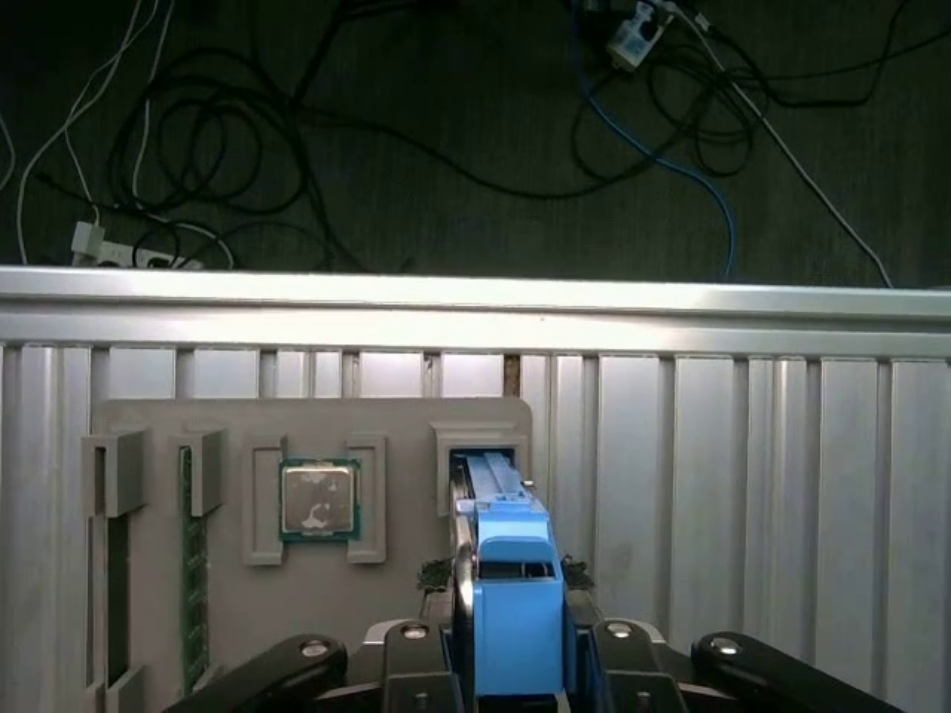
If the photo is rotated 180 degrees, on which side of the memory stick near (190, 566) does the disk near (511, 596) appear, right or left? Left
If a spotlight crossed the photo starting at the left edge, would it light the memory stick near (190, 566) after or before lighting the centre? Before
To swap the disk near (511, 596) and the grey fixture near (223, 422), which way should someone at the camera slide the disk near (511, 596), right or left? Left
Moving at the same steady speed straight from the camera, which could the gripper reach first, the memory stick near (190, 566) or the disk near (511, 596)? The disk
If a depth cutoff kept only the closer of the disk near (511, 596) and the processor chip near (320, 499), would the disk near (511, 596) be kept? Yes
Would the memory stick near (190, 566) have a bigger row number than the grey fixture near (223, 422) in an image array where row 0 is the top? Yes
